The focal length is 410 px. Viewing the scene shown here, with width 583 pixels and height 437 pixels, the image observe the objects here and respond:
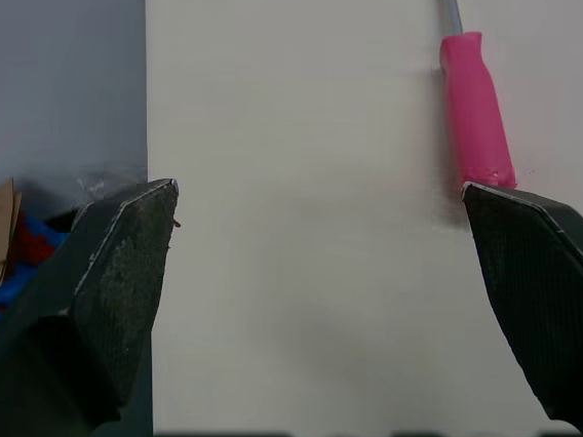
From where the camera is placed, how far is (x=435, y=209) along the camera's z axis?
16.2 cm

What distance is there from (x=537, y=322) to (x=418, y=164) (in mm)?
116

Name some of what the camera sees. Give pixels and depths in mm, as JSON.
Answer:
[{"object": "screwdriver", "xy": [475, 108], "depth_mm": 168}]

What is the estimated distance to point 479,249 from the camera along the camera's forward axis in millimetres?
92

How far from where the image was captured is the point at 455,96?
7.06 inches

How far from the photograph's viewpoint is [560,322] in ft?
0.209

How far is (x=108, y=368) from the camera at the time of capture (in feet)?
0.204

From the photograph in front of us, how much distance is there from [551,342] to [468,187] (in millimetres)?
42

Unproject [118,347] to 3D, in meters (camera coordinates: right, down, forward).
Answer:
(-0.028, 0.021, 0.066)

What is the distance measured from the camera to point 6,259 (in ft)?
2.596

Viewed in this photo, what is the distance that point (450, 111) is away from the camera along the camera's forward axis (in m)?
0.180

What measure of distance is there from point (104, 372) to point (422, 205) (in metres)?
0.136

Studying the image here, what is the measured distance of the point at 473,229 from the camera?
3.72 inches

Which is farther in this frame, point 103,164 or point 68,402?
point 103,164

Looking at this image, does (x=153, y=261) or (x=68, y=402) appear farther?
(x=153, y=261)

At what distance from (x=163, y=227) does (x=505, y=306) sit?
75 mm

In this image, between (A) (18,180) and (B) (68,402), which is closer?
(B) (68,402)

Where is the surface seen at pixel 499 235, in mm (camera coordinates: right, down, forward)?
(44, 4, 82)
